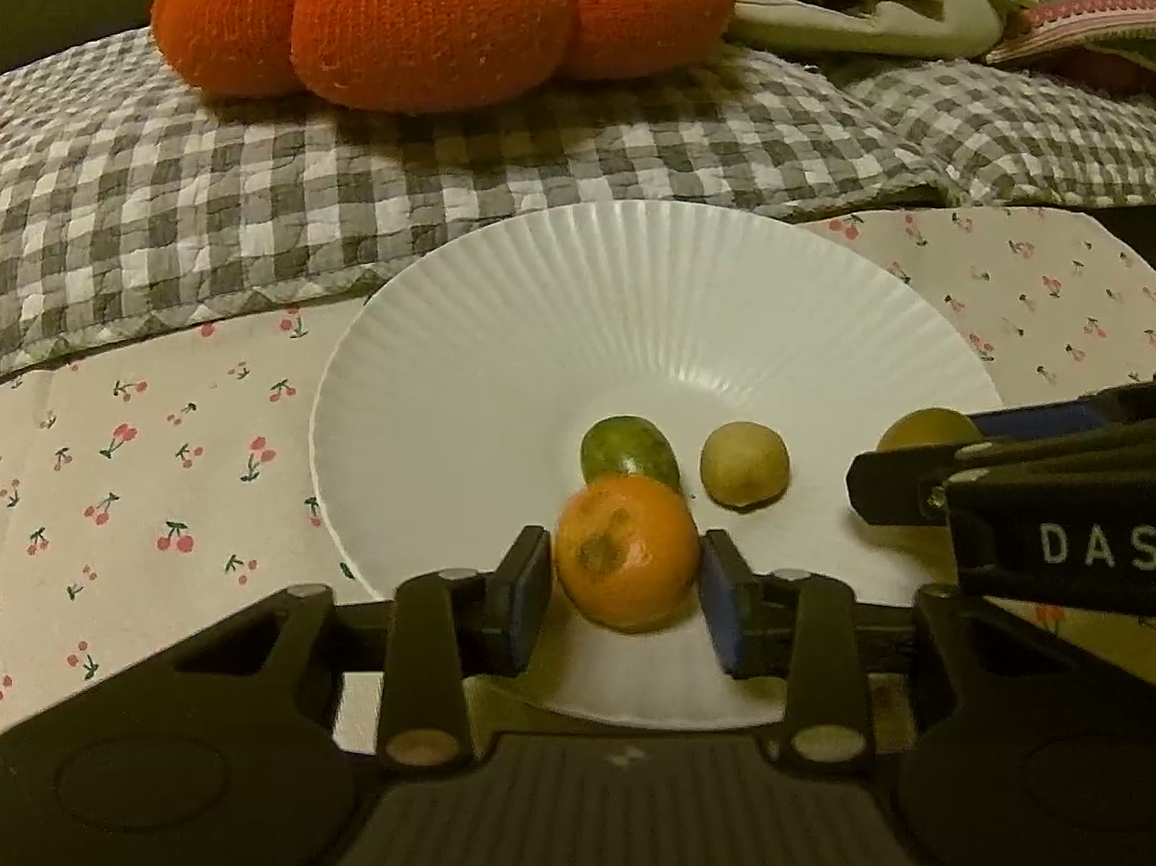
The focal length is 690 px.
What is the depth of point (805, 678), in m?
0.075
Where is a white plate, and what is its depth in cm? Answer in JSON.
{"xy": [466, 383], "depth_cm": 22.3}
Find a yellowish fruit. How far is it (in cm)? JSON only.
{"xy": [744, 459], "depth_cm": 20.3}
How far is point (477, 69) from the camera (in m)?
0.271
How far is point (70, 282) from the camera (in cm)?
23.6
